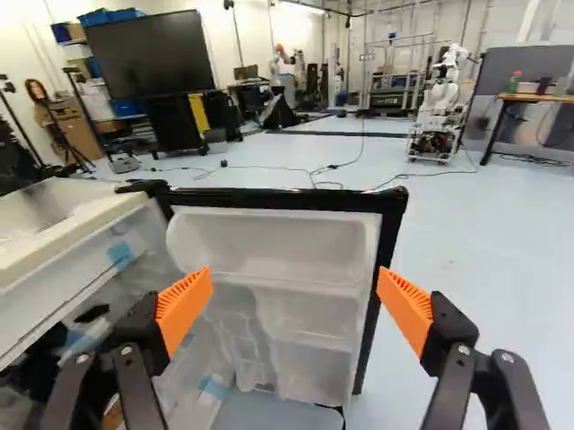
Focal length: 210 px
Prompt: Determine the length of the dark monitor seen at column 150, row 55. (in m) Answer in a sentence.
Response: In the real world, the longest dimension of the dark monitor seen at column 150, row 55 is about 1.59 m.

